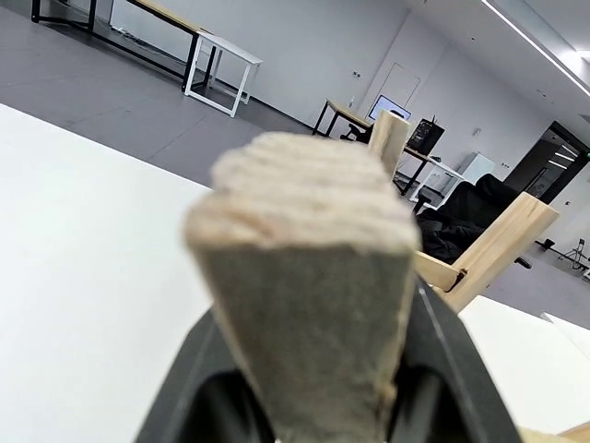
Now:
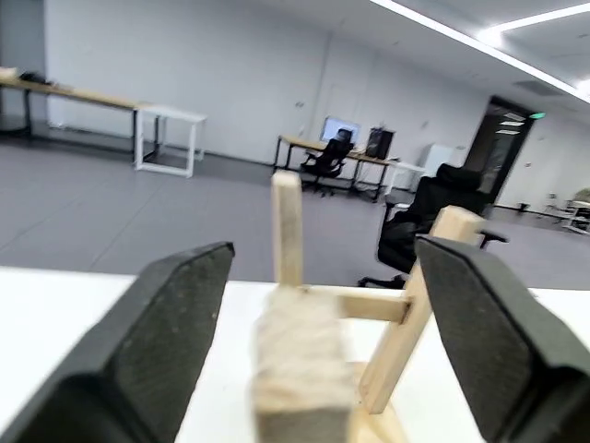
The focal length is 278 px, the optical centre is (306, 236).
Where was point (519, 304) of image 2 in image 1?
on the gripper
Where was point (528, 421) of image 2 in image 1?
on the gripper
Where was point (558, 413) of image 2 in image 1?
on the gripper
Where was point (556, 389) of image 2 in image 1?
on the gripper
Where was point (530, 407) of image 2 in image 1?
on the gripper
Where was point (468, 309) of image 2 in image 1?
on the gripper
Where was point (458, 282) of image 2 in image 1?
on the gripper
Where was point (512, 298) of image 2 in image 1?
on the gripper
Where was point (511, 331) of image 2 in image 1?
on the gripper
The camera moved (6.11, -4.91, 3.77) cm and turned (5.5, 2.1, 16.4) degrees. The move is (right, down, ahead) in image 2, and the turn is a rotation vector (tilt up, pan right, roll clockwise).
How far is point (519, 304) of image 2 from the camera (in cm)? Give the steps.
Same point in image 1: it moves with the camera, so can't triangulate
Depth ≈ 5.8 cm
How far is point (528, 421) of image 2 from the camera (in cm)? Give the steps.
Same point in image 1: it moves with the camera, so can't triangulate
Depth ≈ 5.0 cm
